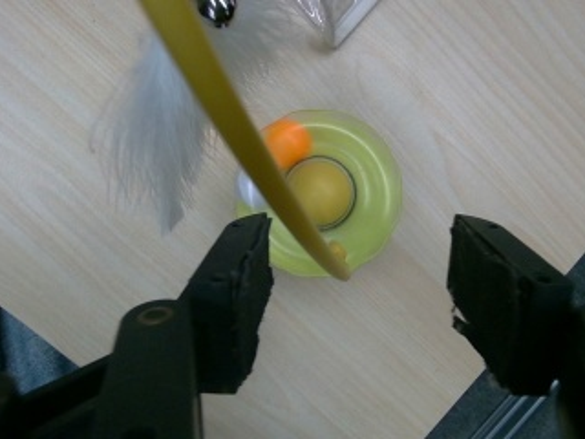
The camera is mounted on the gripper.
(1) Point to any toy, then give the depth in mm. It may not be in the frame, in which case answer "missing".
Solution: <368, 196>, 199 millimetres
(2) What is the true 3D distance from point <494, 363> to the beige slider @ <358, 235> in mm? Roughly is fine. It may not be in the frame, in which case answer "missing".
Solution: missing
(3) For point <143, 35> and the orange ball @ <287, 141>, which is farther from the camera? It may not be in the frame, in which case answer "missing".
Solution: point <143, 35>
